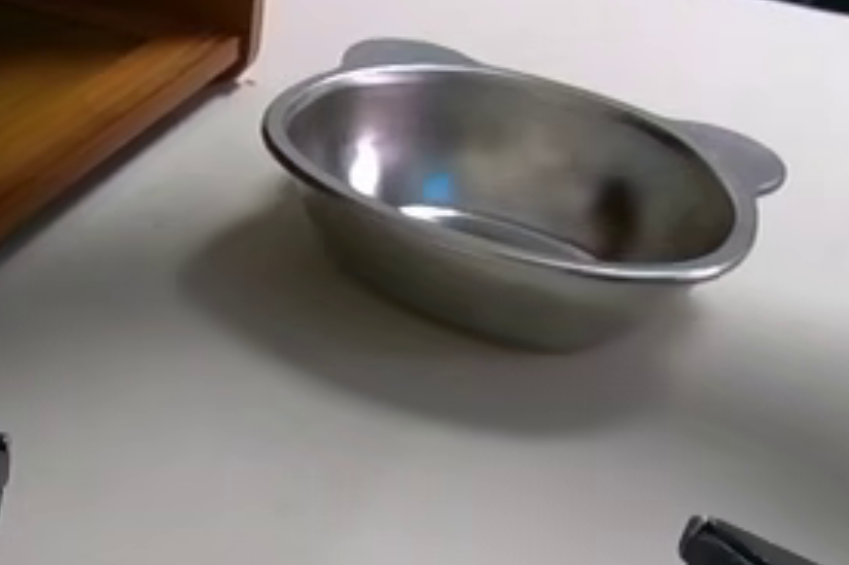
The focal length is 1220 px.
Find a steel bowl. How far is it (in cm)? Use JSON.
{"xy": [532, 211], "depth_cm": 41.4}
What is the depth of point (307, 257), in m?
0.384
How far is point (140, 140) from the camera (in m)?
0.437
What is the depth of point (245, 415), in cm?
31.9
